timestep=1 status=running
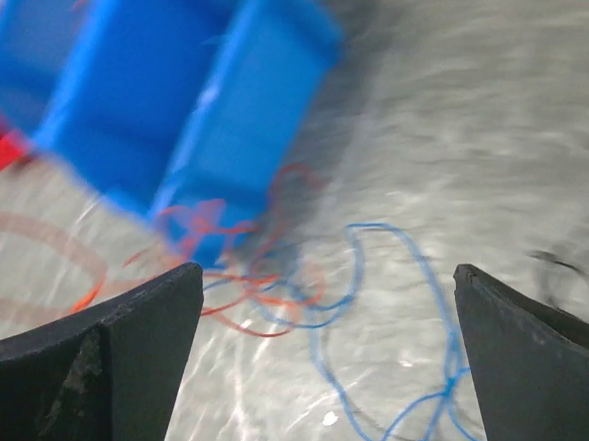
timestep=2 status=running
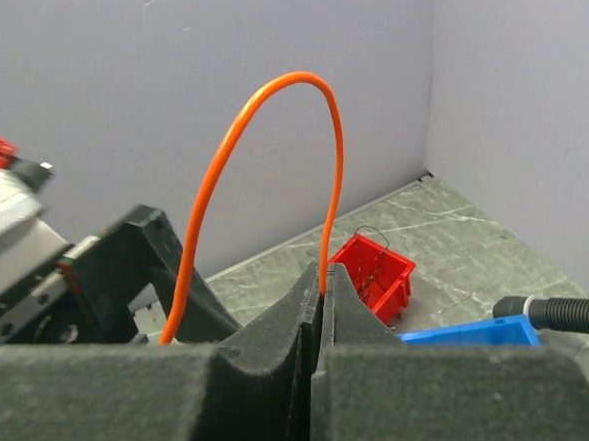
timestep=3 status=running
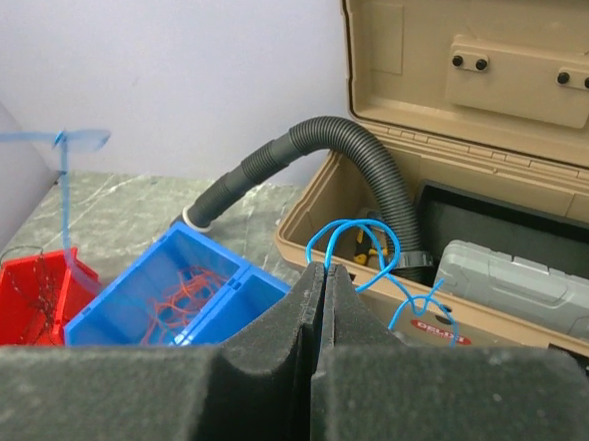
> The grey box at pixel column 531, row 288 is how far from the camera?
About 464 millimeters.
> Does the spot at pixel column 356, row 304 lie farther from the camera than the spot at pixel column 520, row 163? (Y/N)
N
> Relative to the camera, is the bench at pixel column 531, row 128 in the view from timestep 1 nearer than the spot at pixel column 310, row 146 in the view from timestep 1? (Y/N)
Y
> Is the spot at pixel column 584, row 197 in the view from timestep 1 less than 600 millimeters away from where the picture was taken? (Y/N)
Y
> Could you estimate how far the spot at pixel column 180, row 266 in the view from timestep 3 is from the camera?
The camera is 698 millimeters from the spot at pixel column 180, row 266 in the view from timestep 3.
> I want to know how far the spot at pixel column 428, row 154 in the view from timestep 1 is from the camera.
Close to 319 millimeters.
